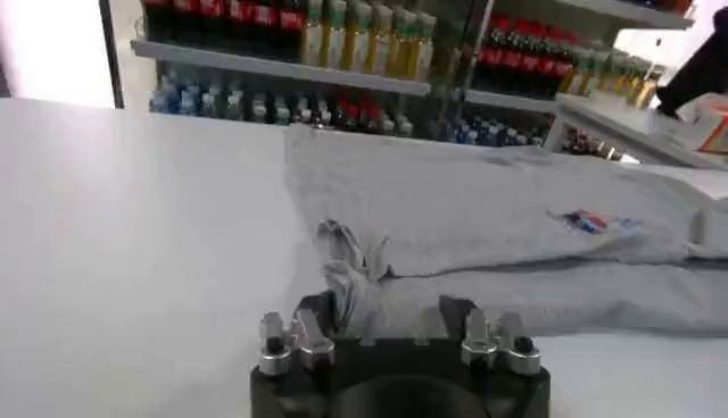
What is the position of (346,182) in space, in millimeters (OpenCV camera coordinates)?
(-19, -31, 373)

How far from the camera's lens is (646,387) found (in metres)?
0.218

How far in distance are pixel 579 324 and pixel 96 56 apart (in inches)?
75.51

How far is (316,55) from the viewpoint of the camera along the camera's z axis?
3.733ft

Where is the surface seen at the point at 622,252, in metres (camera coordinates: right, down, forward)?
(0.233, 0.035, 0.337)

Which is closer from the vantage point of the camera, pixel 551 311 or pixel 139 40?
pixel 551 311

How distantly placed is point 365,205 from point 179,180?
0.534 ft

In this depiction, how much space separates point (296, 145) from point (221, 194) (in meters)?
0.136

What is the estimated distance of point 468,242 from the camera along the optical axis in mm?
314

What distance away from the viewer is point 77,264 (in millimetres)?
220

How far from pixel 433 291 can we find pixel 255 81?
1.247 metres

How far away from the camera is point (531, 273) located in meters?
0.293

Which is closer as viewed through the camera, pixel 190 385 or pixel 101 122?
pixel 190 385

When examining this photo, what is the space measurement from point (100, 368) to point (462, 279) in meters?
0.211

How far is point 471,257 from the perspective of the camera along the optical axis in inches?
11.56

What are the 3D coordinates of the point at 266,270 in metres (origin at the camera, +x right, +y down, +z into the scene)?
(-0.065, 0.038, 0.246)

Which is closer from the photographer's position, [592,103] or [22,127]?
[22,127]

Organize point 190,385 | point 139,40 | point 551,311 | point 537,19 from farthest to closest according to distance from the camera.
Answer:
1. point 537,19
2. point 139,40
3. point 551,311
4. point 190,385

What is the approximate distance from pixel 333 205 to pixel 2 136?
0.972 feet

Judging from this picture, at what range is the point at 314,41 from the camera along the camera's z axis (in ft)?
3.649

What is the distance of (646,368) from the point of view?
23.2 centimetres

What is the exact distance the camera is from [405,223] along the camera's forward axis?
0.326 meters

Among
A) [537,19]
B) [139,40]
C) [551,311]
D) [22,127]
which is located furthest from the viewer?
[537,19]
